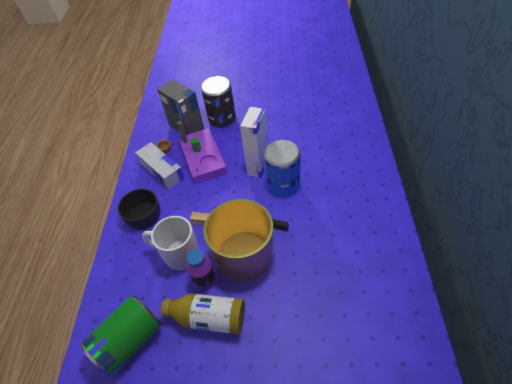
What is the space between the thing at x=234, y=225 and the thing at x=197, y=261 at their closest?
0.3 in
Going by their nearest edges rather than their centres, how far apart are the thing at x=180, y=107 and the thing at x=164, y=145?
1.8 in
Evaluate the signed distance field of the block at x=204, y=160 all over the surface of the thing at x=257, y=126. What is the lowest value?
1.9 in
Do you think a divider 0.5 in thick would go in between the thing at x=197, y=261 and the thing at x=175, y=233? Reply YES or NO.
YES
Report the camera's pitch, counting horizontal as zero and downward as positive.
51°
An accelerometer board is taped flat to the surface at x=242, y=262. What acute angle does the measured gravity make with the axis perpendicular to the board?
89°
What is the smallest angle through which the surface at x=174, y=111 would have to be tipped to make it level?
90°
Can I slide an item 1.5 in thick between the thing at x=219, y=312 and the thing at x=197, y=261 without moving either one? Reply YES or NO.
NO
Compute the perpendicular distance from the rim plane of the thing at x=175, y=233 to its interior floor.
3.1 in
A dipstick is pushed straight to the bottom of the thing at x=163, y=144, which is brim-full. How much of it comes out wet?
0.5 in
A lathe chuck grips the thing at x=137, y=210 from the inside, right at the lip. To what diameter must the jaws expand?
3.1 in
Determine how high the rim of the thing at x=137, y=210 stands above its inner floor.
1.6 in
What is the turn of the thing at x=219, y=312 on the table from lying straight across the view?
8°
